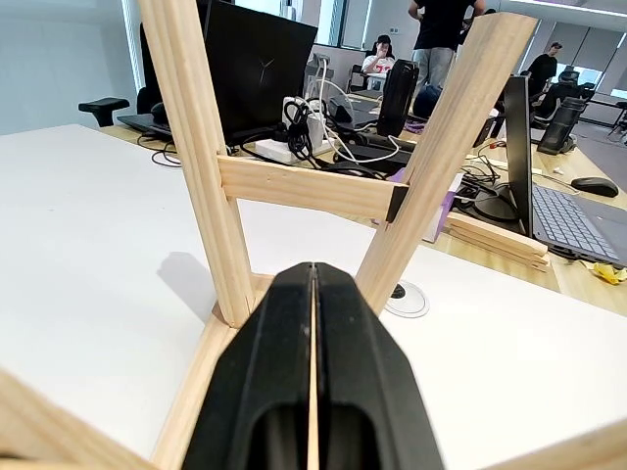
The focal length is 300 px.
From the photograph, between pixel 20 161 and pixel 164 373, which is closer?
pixel 164 373

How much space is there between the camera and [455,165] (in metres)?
0.165

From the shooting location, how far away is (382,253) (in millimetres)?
200

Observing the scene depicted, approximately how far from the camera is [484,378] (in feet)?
0.801

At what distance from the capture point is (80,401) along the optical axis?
0.191 meters

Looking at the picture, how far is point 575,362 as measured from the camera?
0.268 m

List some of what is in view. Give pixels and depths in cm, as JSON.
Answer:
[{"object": "crossbar", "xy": [303, 188], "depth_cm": 17.6}]

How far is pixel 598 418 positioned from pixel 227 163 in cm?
33.1

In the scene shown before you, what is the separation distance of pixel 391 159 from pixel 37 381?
0.668 m

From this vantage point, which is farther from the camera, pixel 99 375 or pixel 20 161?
pixel 20 161

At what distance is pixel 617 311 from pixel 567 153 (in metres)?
1.088

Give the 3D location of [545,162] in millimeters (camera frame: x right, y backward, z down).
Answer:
(752, -963, -294)

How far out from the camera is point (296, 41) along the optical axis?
0.668 m

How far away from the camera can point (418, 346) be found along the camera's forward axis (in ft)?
0.864

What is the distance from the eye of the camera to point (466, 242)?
1.457 ft

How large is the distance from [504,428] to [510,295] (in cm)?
17.1

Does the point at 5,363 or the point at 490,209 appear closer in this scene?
the point at 5,363

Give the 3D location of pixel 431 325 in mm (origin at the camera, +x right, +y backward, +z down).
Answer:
(114, -285, 70)
